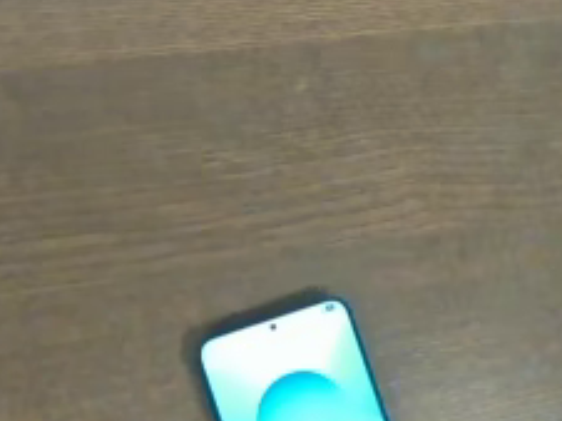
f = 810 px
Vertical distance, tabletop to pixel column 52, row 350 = 0.0 inches
